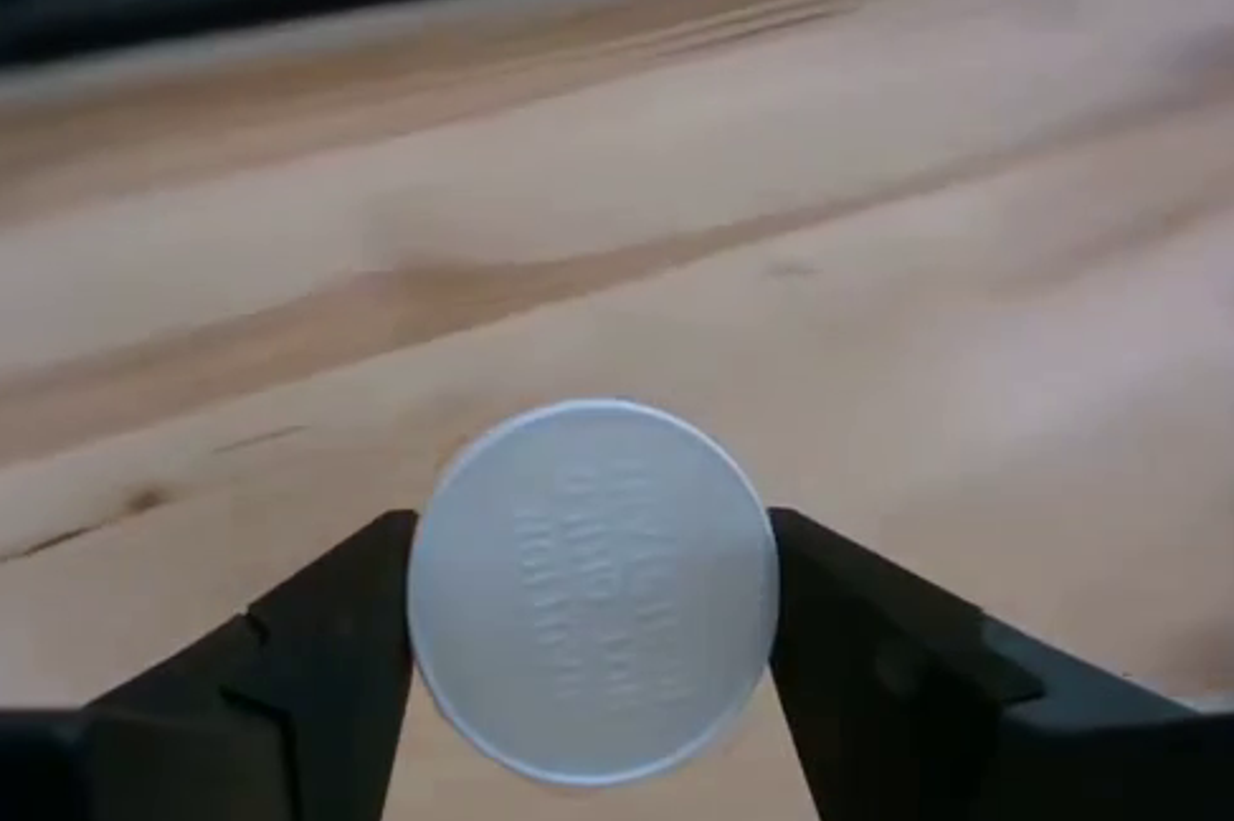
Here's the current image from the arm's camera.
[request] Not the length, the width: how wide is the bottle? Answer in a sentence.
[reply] The bottle measures 1.7 inches across.
